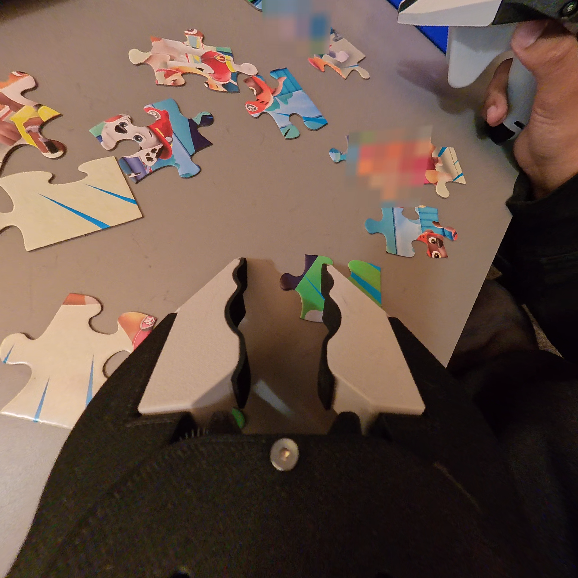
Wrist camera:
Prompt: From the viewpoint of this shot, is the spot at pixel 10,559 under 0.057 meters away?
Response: no

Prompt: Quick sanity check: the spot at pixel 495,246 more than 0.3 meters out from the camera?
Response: no

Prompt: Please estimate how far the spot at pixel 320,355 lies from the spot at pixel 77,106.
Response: 0.217 meters

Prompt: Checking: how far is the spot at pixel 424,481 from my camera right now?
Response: 0.046 meters

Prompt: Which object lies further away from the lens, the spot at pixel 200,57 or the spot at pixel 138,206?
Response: the spot at pixel 200,57

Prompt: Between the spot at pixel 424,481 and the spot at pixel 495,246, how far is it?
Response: 0.241 meters

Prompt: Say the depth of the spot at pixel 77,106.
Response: 0.152 meters

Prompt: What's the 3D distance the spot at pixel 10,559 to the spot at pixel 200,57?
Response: 0.300 meters

